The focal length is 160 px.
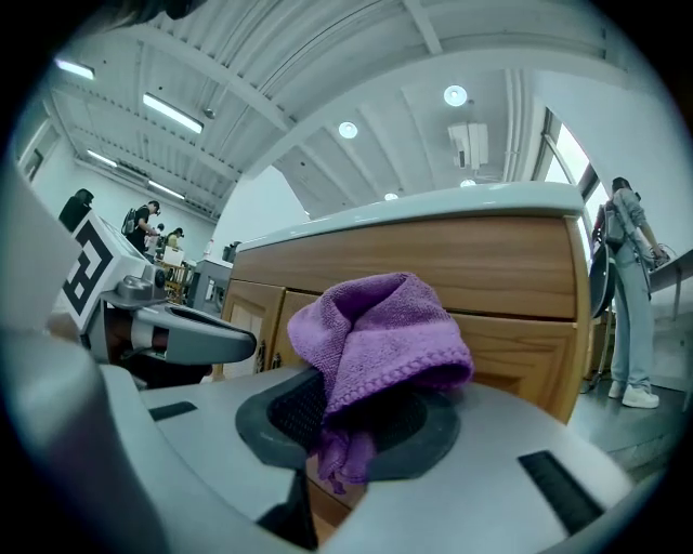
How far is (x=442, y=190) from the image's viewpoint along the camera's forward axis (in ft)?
0.385

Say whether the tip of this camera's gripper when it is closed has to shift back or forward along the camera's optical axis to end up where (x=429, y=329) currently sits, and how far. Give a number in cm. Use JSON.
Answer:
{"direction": "back", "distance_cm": 3.1}

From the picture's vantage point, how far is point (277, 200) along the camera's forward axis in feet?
11.949

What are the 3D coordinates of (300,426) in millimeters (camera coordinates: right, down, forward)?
(-24, 74, 63)

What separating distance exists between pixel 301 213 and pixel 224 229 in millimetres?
2438

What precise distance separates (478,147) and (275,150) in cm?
493.0

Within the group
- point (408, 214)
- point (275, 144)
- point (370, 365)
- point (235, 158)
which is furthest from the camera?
point (235, 158)

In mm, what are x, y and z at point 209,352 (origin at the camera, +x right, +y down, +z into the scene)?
(-112, 59, 101)

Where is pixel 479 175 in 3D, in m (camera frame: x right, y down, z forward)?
(4.122, -3.275, 3.903)

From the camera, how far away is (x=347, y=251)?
0.162 meters

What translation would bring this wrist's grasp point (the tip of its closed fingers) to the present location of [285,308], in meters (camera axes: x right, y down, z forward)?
(-0.074, -0.014, 0.089)

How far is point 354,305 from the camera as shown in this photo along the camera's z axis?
10.1 cm

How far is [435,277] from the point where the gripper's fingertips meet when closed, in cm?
8.7

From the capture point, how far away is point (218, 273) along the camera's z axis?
84.4 cm

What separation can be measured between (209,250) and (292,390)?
180.2 centimetres

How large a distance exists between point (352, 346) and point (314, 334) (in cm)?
2.5

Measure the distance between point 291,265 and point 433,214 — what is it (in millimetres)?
175

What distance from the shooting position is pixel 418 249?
12.1cm

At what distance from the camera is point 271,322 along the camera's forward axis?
8.04 inches

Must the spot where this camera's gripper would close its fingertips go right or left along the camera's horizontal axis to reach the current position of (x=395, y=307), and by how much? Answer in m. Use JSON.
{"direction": "right", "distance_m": 0.034}

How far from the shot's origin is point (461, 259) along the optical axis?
0.332 ft

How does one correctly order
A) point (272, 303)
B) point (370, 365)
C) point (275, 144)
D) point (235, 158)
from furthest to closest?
1. point (235, 158)
2. point (275, 144)
3. point (272, 303)
4. point (370, 365)

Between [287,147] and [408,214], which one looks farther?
[287,147]

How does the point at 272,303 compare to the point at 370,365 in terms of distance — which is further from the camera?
the point at 272,303

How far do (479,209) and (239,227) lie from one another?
11.970ft

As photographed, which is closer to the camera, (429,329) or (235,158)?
(429,329)

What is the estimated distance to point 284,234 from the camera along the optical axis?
247mm
